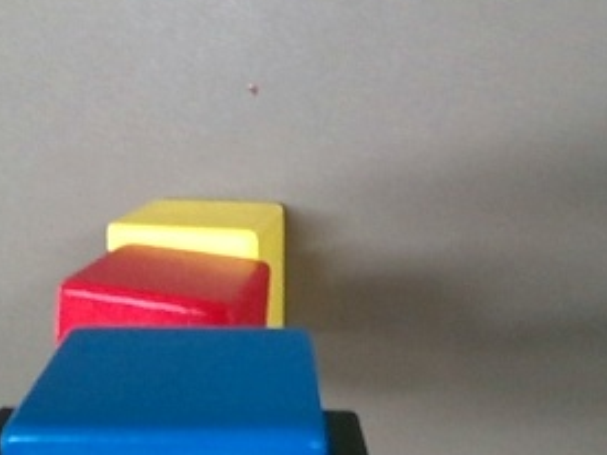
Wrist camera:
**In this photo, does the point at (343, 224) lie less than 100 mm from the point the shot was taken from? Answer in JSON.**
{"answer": false}

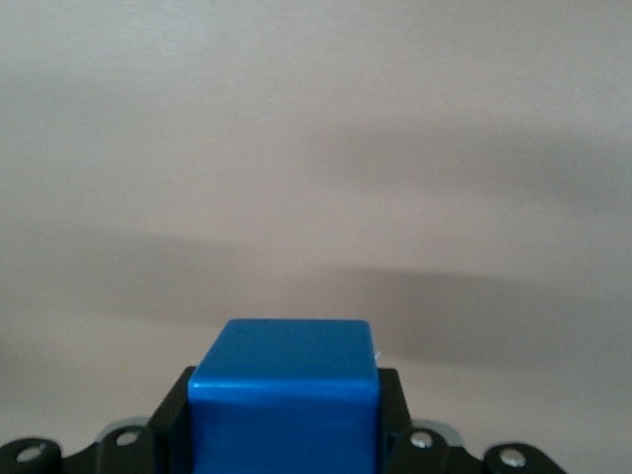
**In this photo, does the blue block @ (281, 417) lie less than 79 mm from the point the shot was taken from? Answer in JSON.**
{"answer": false}

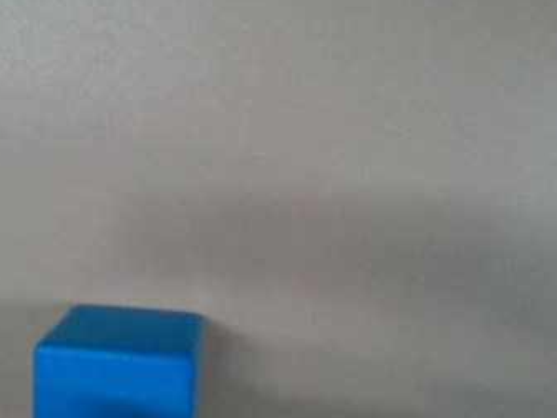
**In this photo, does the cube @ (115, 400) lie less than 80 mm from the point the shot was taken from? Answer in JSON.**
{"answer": false}

